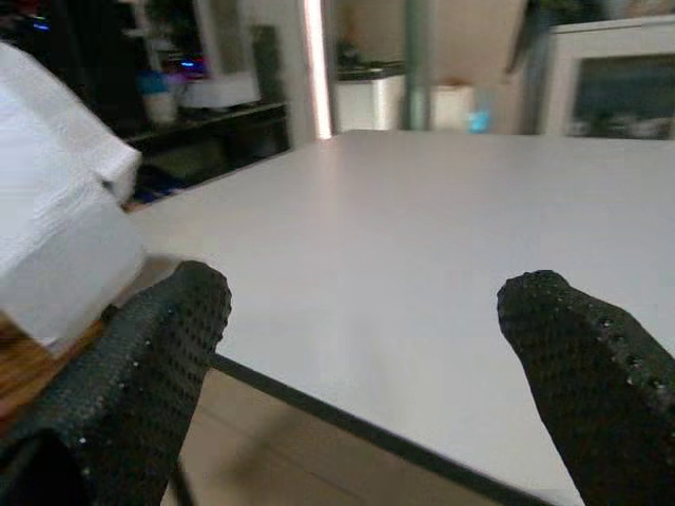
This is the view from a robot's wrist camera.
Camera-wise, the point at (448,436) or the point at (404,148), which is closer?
the point at (448,436)

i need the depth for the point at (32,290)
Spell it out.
twenty-four centimetres

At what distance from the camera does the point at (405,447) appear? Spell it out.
twenty-one centimetres

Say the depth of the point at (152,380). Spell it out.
six centimetres

